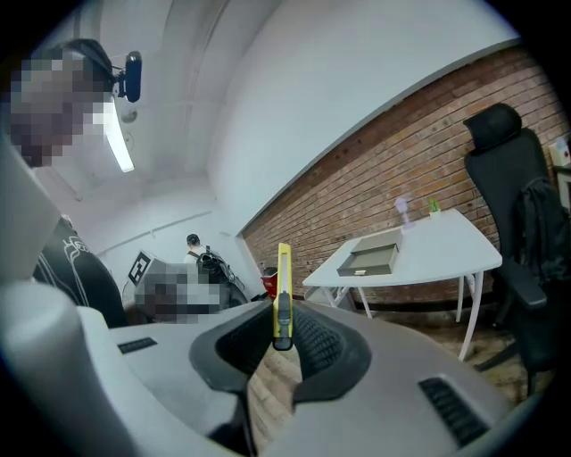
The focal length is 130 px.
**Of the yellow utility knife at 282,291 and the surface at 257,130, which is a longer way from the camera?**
the surface at 257,130

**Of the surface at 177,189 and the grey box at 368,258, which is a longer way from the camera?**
the surface at 177,189

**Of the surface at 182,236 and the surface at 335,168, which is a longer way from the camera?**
the surface at 182,236

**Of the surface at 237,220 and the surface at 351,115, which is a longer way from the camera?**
the surface at 237,220

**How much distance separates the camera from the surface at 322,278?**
62.9 cm

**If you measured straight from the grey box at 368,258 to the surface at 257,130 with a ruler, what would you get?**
144.8 cm

